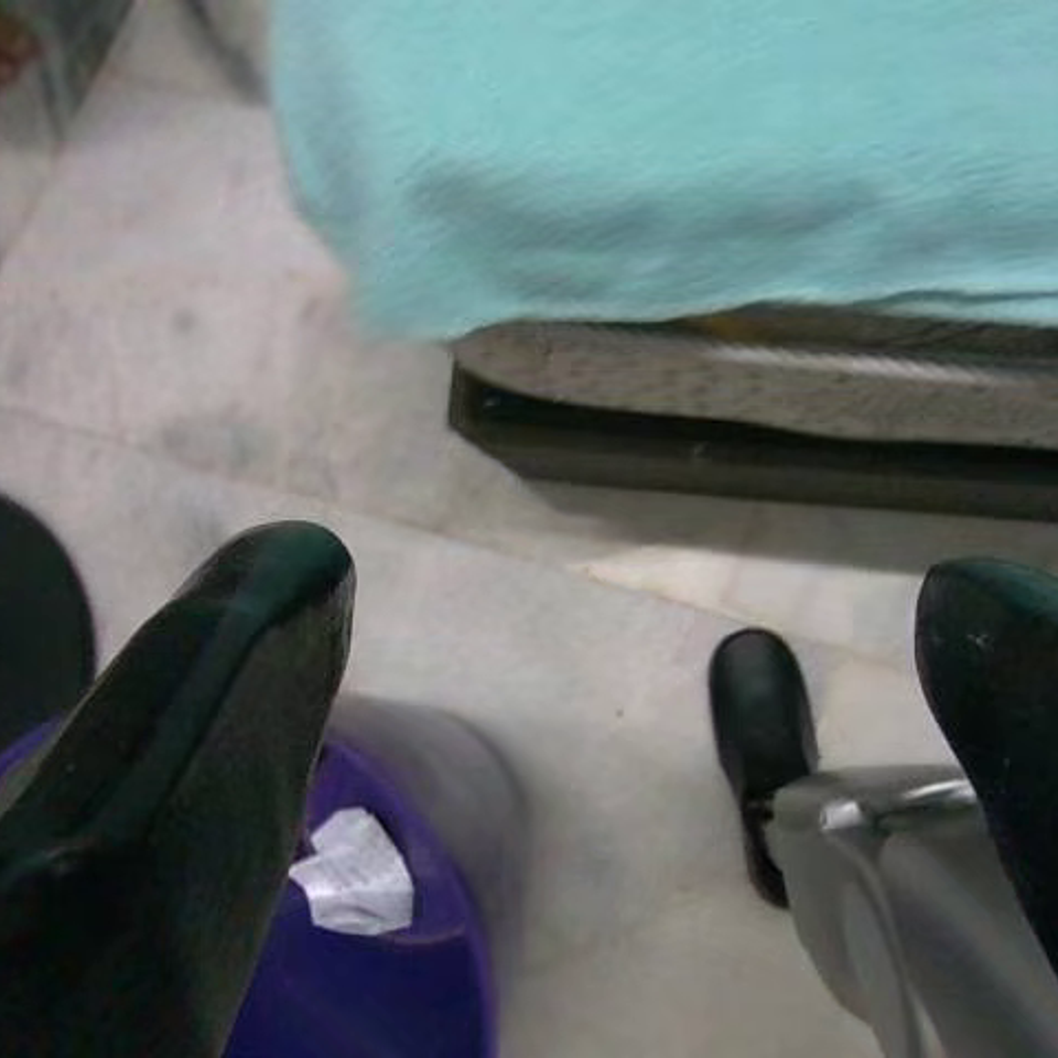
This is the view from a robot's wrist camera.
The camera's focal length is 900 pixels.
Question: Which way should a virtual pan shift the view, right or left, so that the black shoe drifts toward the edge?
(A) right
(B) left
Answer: B

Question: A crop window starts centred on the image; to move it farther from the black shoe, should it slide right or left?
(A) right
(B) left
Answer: B

